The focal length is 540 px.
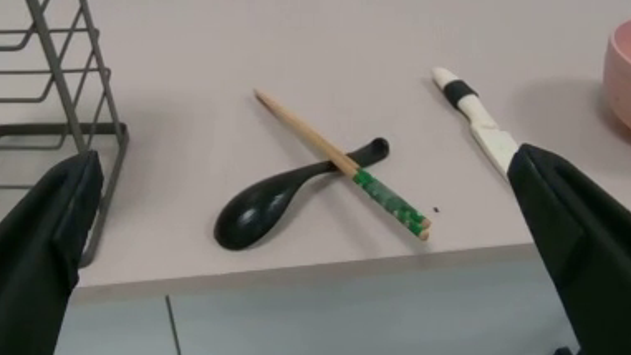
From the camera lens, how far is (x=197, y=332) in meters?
0.40

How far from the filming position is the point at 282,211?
366mm

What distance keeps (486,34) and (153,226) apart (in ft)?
1.46

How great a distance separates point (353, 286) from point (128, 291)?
0.16 metres

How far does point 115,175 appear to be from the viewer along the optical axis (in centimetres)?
40.7

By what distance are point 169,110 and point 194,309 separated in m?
0.20

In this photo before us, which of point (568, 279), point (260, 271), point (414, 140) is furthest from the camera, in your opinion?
point (414, 140)

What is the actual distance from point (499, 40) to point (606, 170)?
0.746 ft

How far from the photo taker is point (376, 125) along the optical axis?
47.9cm

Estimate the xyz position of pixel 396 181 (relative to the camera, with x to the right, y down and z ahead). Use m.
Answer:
(0.062, 0.003, 0.420)

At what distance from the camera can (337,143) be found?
45.5 centimetres

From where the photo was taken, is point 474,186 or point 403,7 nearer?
point 474,186

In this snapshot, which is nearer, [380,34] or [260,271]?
[260,271]

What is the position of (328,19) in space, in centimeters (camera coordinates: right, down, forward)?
(1.5, -18.8, 64.9)

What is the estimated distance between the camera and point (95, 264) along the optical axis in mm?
345

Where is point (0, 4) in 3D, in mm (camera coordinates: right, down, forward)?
(-398, -220, 657)

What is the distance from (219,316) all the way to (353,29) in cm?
38.0

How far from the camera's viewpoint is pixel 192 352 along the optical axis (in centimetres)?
41.3

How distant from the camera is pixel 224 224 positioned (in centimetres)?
35.6

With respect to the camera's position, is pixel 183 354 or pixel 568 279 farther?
pixel 183 354

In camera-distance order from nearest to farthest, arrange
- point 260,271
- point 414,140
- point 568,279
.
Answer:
point 568,279
point 260,271
point 414,140

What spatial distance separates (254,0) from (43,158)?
1.183 ft

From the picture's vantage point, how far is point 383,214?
391 millimetres
